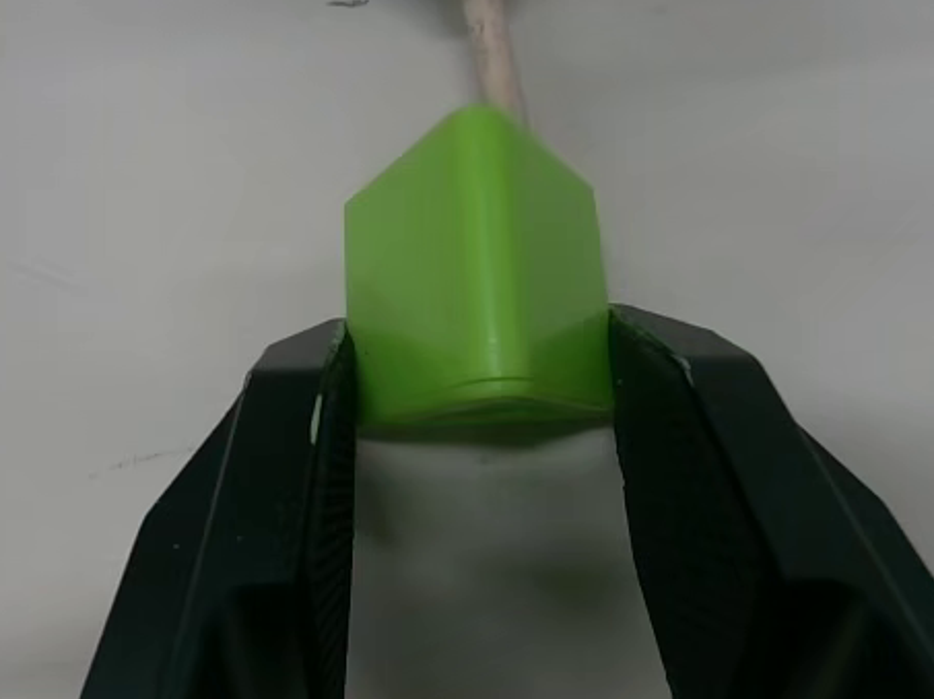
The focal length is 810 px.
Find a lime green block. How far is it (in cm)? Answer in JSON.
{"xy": [477, 273], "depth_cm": 8.2}
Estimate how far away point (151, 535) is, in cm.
6.4
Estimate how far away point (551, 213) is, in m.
0.090
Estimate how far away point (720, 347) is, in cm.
7.8
